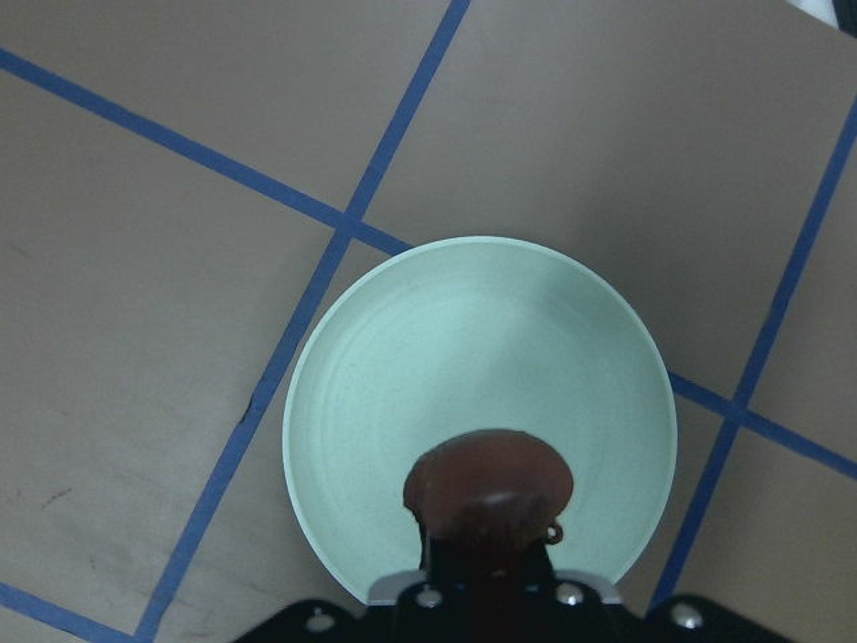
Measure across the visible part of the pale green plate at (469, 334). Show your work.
True size ≈ 19.6 cm
Opposite edges: (284, 429), (672, 398)
Size in the image = sqrt((672 - 284)^2 + (429 - 398)^2) = 389 px
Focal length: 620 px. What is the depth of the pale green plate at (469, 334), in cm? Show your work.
Distance = focal length * true size / size in the image = 620 * 19.6 / 389 = 31.2 cm
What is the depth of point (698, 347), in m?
0.35
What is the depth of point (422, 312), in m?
0.33
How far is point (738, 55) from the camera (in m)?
0.36
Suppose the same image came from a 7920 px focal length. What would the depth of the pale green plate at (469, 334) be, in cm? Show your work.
Distance = focal length * true size / size in the image = 7920 * 19.6 / 389 = 399.1 cm
